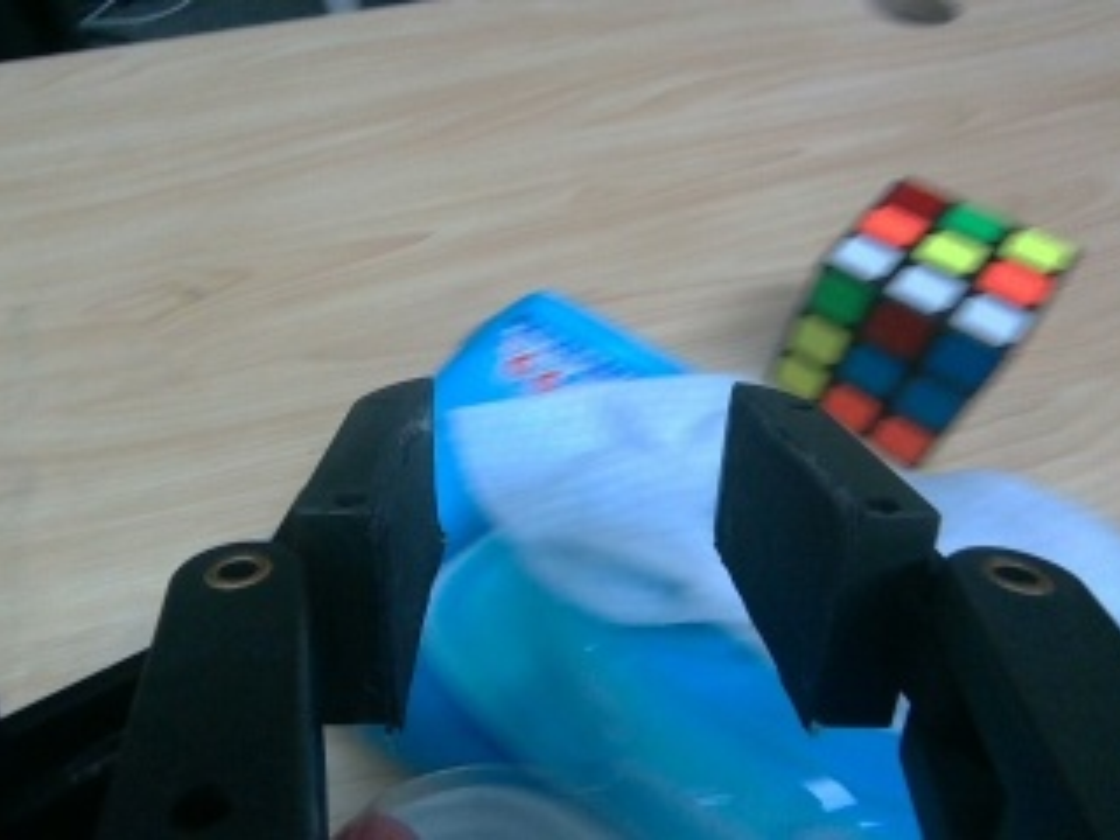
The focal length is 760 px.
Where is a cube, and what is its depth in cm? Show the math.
Pixel: (936, 285)
Edges: (829, 252), (1003, 363)
Size in pixels = sqrt((1003 - 829)^2 + (363 - 252)^2) = 206 px
Actual size ≈ 5.4 cm
Distance from the camera = focal length * actual size / size in pixels = 760 * 5.4 / 206 = 19.9 cm
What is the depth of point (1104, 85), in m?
0.382
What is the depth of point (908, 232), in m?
0.224
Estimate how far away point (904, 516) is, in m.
0.072
